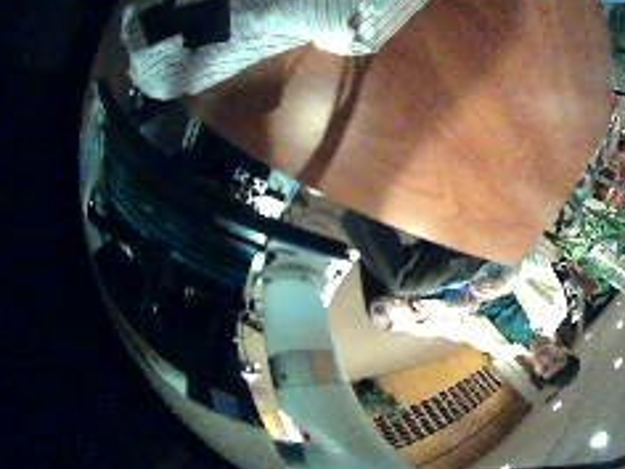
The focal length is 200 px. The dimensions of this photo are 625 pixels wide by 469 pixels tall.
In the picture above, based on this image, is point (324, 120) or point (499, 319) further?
point (499, 319)

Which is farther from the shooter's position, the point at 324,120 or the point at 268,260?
the point at 268,260

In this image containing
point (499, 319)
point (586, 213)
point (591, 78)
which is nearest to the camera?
point (591, 78)

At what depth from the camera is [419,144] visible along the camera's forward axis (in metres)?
0.157

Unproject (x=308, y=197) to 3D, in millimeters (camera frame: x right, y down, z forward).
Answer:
(-22, -178, 1051)

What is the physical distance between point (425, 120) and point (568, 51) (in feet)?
0.951

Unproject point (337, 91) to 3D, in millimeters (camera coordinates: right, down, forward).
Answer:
(8, -105, 132)

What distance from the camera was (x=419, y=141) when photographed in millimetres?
155

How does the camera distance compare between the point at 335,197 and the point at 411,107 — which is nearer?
the point at 411,107

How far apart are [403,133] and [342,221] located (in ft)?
2.581

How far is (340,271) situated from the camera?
1.142ft

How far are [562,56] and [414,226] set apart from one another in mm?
349

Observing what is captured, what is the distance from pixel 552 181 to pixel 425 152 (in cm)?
35.7

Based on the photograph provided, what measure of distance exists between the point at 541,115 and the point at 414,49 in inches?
9.19

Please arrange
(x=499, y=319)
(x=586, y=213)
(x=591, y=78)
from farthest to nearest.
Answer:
(x=499, y=319)
(x=586, y=213)
(x=591, y=78)

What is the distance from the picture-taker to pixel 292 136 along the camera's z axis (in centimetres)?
15.9

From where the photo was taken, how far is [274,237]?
0.298 metres

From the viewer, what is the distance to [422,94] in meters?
0.124

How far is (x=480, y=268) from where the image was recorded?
62.7 cm

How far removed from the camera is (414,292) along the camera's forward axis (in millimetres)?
676

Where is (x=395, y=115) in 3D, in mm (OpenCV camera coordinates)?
(62, -100, 140)

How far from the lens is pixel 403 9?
7.5cm

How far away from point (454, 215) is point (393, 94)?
0.611 ft
